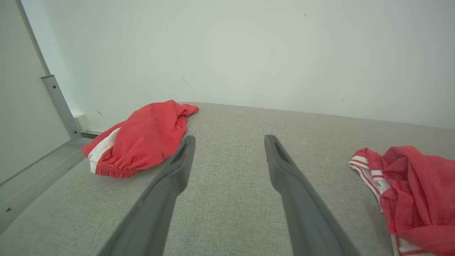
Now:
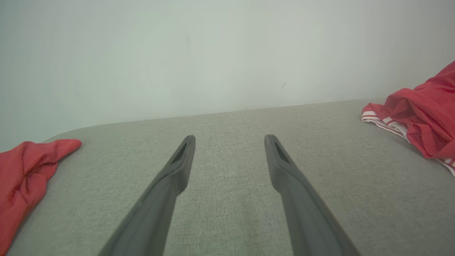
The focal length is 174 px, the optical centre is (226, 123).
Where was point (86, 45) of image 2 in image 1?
[199, 45]
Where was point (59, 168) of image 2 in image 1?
[187, 120]
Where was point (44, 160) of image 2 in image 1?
[184, 113]
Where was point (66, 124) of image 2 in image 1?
[167, 98]
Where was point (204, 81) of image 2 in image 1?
[276, 85]
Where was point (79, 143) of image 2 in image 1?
[198, 109]
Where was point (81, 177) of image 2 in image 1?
[205, 127]
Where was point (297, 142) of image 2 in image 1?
[352, 138]
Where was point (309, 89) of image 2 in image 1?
[368, 108]
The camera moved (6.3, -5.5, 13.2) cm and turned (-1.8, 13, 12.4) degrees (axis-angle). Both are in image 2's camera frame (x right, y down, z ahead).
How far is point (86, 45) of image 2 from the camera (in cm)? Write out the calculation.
Same point in image 1: (199, 45)
Lens distortion: too large to triangulate
Depth ≈ 40.5 cm
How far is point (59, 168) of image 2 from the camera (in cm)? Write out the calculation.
Same point in image 1: (187, 120)
Lens distortion: too large to triangulate
Depth ≈ 23.8 cm
